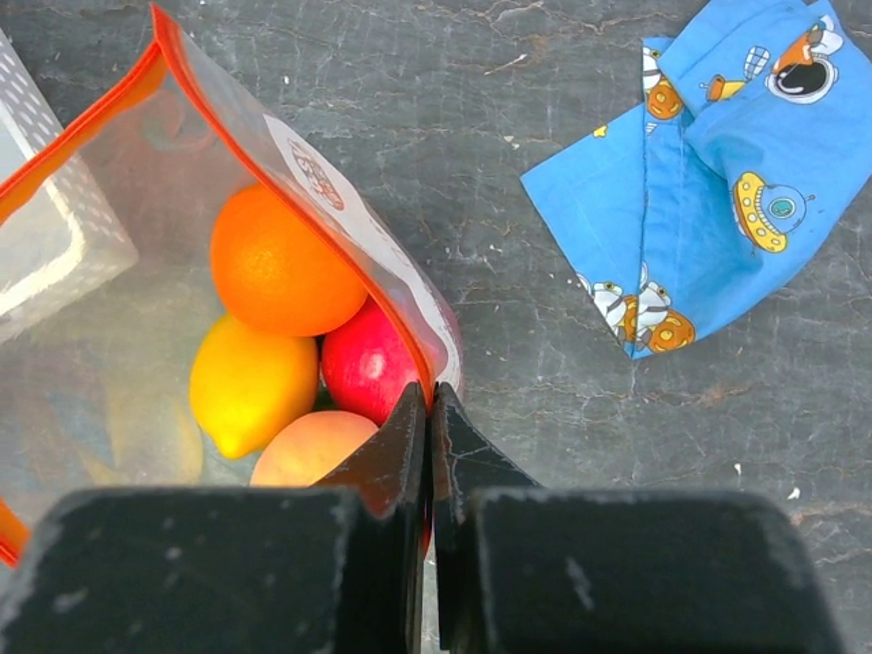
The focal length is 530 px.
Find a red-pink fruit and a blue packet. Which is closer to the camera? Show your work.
Red-pink fruit: at (368, 368), depth ~ 26.7 cm
Blue packet: at (709, 164), depth ~ 37.2 cm
Comparison: 26.7 < 37.2
Closer to the camera: red-pink fruit
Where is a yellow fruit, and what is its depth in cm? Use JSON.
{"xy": [252, 383], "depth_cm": 26.4}
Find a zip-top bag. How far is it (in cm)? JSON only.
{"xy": [96, 273], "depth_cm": 32.0}
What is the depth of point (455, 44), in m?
0.377
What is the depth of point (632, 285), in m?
0.381
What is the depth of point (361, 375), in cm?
26.9
